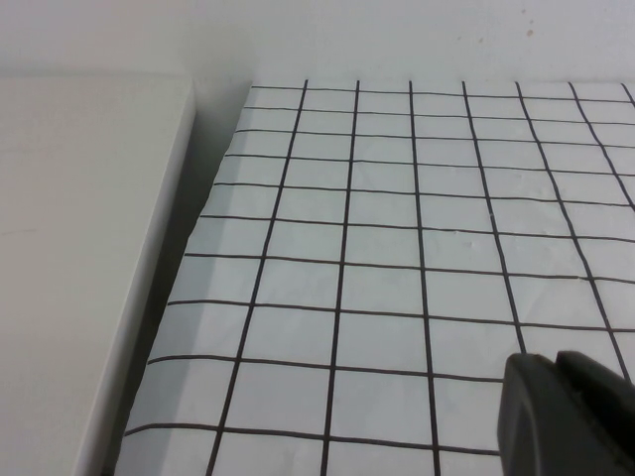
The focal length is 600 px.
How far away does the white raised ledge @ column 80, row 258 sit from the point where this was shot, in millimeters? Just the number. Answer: 376
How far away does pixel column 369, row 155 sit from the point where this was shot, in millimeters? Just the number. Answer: 468
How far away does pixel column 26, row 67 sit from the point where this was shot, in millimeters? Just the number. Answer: 580
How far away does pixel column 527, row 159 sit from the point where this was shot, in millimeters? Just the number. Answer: 461
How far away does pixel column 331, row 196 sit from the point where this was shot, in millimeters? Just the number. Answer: 425
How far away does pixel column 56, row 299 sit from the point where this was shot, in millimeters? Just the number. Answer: 348
